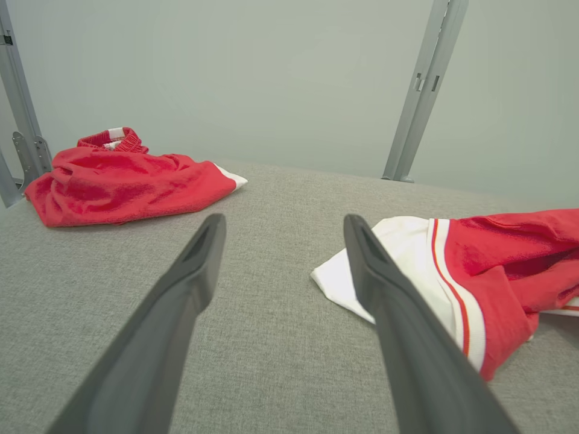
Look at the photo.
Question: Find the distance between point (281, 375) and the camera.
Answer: Depth: 192 millimetres.

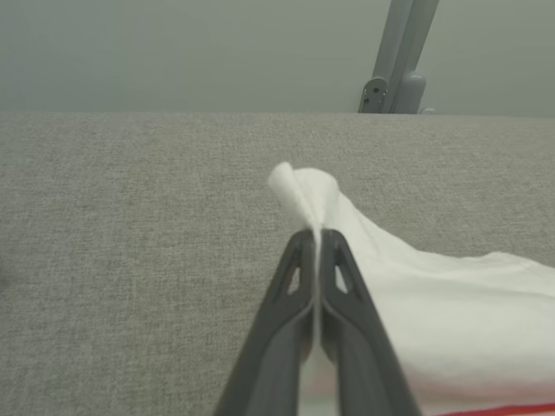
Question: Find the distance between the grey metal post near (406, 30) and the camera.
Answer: Depth: 419 millimetres.

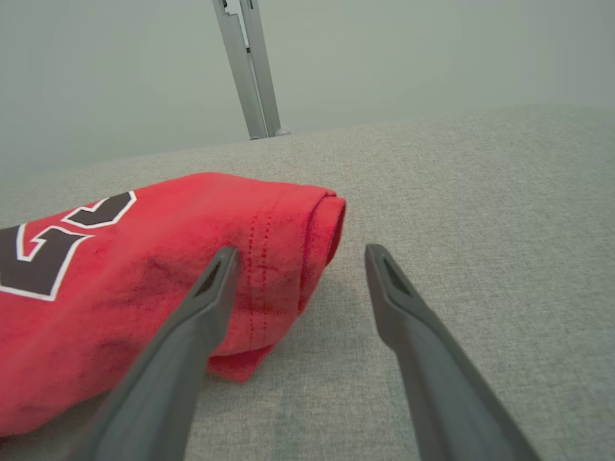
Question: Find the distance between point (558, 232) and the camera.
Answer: Depth: 200 millimetres.

